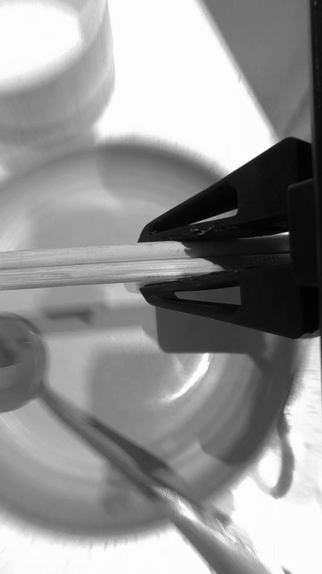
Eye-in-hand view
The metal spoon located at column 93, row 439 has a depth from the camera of 0.151 meters.
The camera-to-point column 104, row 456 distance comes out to 0.150 meters.
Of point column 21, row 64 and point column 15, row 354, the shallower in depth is point column 15, row 354.
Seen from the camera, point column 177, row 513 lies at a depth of 0.141 meters.
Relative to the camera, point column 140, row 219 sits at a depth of 0.169 meters.
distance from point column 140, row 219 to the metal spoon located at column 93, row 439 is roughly 0.122 meters
